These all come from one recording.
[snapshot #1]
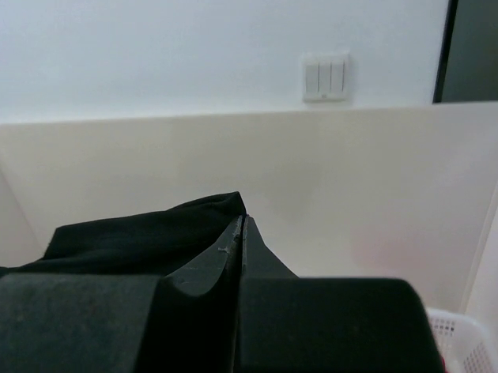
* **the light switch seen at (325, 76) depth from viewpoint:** 0.573m.
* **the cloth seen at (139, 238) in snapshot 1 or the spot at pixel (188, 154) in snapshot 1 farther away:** The spot at pixel (188, 154) in snapshot 1.
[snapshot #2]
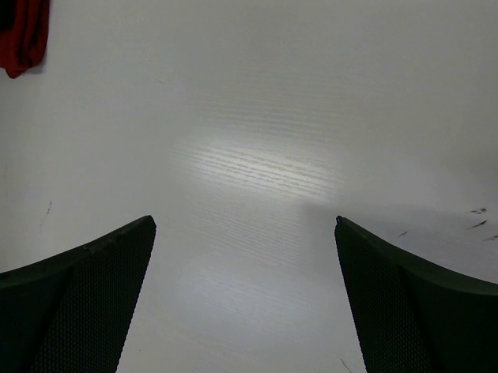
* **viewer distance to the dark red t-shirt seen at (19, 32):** 0.408m.
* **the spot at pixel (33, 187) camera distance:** 0.440m.
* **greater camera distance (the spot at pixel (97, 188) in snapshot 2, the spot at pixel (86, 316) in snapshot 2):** The spot at pixel (97, 188) in snapshot 2.
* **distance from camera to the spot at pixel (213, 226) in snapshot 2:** 0.331m.
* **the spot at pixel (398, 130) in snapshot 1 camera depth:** 0.556m.
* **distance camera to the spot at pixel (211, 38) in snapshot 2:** 0.329m.
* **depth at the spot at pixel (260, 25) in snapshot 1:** 0.555m.
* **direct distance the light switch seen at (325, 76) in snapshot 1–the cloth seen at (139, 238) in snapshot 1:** 0.505m.
